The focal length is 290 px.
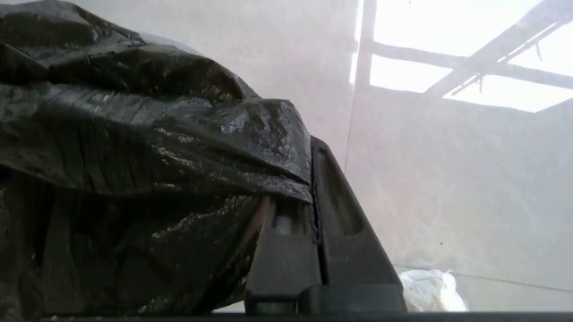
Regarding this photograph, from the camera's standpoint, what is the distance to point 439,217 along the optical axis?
1.586 feet

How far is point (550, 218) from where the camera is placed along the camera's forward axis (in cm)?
48.9

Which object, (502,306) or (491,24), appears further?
(491,24)

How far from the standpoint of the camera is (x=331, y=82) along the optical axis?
1.678ft

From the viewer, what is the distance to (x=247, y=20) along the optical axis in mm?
519

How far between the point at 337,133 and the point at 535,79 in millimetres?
387

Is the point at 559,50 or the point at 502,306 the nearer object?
the point at 502,306

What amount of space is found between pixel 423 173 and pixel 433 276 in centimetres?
16.5

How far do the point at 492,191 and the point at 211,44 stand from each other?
1.808 ft

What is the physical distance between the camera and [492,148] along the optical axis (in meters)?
0.51

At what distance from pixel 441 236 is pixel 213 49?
50.3 centimetres

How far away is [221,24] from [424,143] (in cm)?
41.6

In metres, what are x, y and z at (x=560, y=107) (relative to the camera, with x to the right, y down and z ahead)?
(0.501, -0.096, 0.520)

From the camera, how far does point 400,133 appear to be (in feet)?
1.65

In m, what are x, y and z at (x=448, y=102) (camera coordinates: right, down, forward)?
(0.292, -0.105, 0.516)

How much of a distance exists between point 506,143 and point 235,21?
0.53 metres

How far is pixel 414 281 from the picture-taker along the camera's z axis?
0.43m

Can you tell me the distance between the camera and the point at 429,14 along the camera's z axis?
1.781 ft

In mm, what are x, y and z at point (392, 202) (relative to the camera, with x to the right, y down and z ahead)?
(180, 70, 484)

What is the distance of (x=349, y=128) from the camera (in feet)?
1.64
